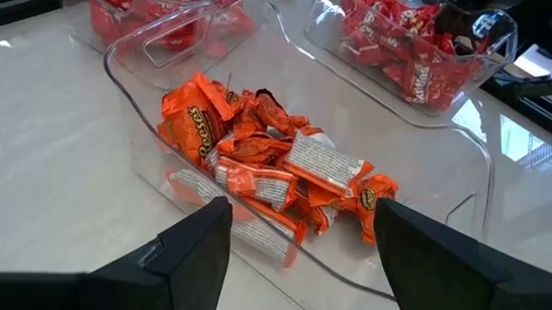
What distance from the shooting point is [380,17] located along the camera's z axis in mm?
411

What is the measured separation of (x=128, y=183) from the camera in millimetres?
264

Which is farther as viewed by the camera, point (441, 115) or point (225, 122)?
point (441, 115)

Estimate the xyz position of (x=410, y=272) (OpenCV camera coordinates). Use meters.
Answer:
(0.034, 0.029, 0.083)

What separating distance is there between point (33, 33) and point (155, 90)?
0.139m

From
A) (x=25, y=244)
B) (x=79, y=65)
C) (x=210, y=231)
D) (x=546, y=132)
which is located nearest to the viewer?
(x=210, y=231)

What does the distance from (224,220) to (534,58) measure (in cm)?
89.4

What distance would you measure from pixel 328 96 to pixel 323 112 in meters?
0.032

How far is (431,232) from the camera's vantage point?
0.078 meters

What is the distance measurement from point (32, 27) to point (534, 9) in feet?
3.004

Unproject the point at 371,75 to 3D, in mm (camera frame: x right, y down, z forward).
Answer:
(132, -111, 459)

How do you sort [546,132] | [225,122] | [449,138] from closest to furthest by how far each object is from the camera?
1. [225,122]
2. [449,138]
3. [546,132]

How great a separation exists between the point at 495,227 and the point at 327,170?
236 mm

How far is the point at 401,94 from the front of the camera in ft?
1.483

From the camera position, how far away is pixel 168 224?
0.836 ft

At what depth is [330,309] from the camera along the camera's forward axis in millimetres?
254

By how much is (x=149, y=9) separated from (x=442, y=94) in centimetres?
36.6

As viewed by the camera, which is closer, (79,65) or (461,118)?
(79,65)

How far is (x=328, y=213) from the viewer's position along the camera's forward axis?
0.276m

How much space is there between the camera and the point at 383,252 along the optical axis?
97 mm

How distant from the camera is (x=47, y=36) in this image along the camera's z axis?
32.6 cm

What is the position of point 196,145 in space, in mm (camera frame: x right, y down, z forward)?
(-66, -8, 271)
